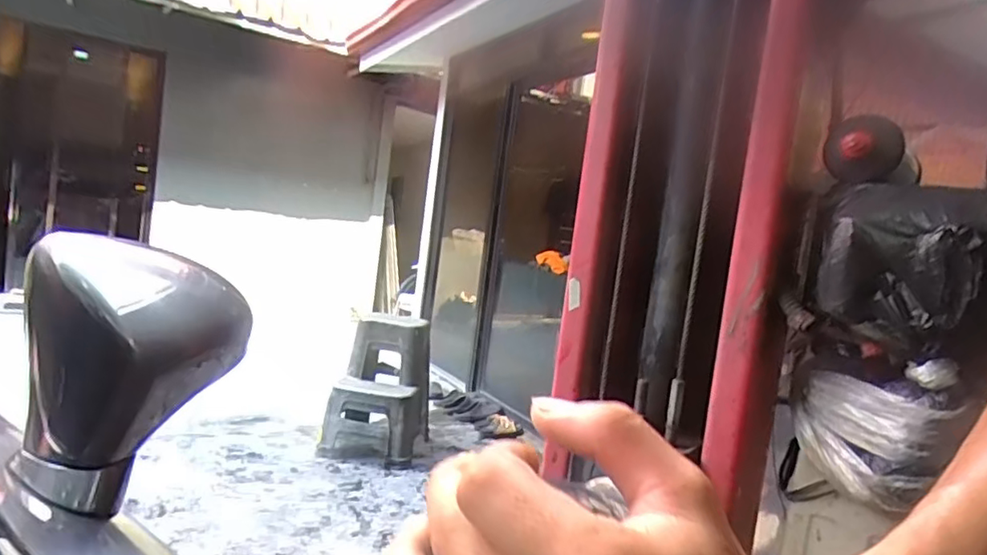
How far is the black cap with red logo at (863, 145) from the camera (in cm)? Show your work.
Endpoints: (822, 149), (905, 149)
Actual size ~ 9.7 cm
Size in the image = 905 - 822 = 83 px
Focal length ~ 600 px
Distance = focal length * actual size / size in the image = 600 * 9.7 / 83 = 70.1 cm
